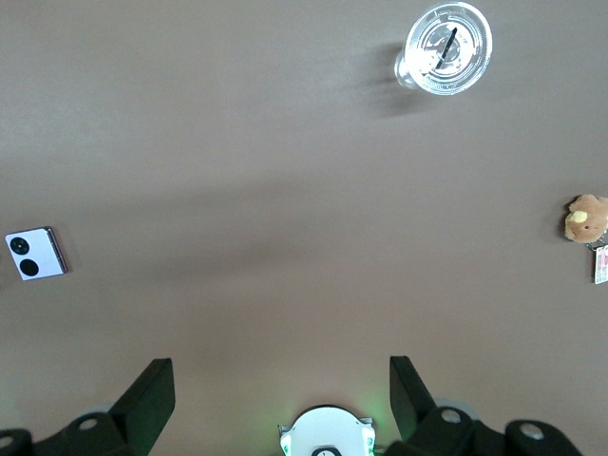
| the phone measured width | 8.0 centimetres |
